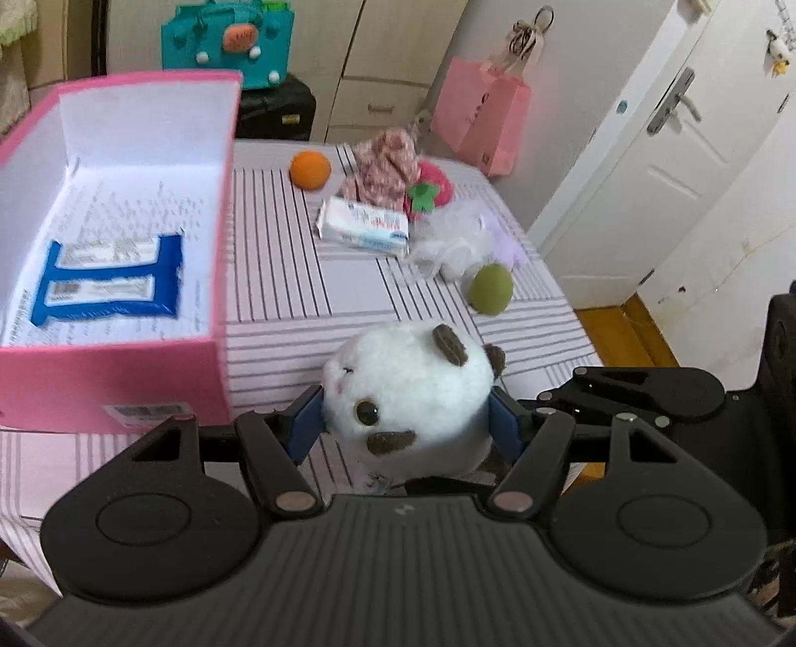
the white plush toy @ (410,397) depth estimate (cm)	13.0
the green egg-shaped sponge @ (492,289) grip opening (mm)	41
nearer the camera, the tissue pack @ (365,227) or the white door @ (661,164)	tissue pack
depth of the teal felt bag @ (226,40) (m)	0.556
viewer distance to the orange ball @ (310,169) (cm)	34.7
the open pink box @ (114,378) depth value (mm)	121
